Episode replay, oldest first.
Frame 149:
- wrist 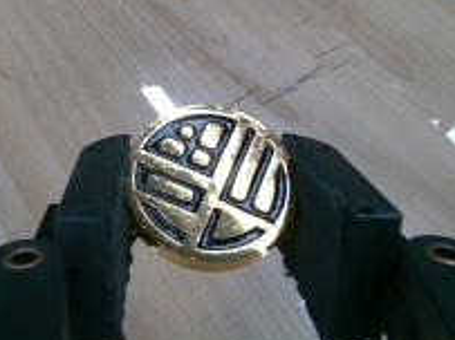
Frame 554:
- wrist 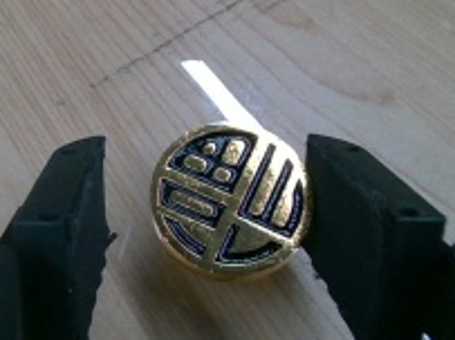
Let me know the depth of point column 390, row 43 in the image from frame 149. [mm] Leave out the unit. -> 239
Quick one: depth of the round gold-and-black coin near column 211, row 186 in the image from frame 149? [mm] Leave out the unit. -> 92
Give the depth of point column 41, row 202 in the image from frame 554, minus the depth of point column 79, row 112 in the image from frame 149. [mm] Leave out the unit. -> -127
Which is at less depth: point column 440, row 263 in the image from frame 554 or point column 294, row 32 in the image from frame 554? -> point column 440, row 263 in the image from frame 554
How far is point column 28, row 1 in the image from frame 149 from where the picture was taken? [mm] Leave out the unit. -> 226
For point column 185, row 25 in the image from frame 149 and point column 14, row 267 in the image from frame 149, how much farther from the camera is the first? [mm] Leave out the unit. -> 165
